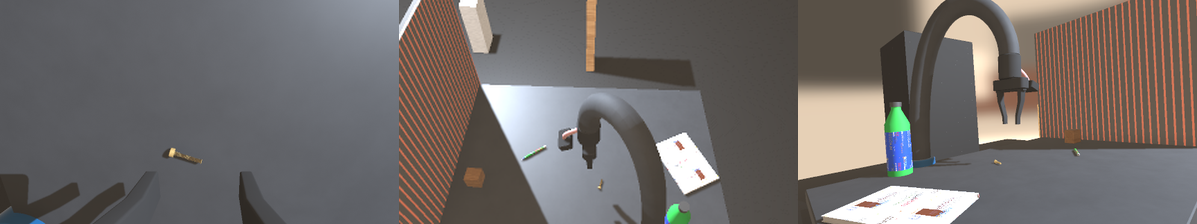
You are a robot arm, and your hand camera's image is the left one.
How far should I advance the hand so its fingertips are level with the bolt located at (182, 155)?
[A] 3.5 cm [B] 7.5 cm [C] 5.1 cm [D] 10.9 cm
D
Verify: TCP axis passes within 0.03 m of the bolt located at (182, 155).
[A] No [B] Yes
A
